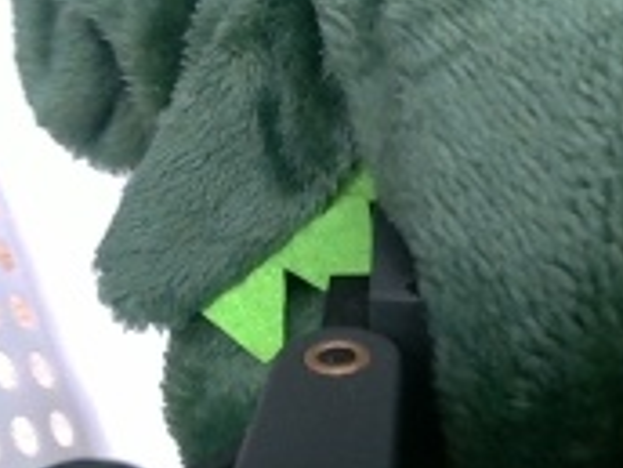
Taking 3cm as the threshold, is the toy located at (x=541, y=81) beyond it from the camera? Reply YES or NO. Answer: YES.
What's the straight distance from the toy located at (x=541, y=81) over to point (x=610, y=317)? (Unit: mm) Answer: 22mm or so.
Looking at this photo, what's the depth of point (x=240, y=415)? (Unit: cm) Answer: About 10.3cm.
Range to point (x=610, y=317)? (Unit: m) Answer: The depth is 0.069m.
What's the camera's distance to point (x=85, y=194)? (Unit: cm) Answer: About 20.8cm.
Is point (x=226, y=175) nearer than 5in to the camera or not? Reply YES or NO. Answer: YES.
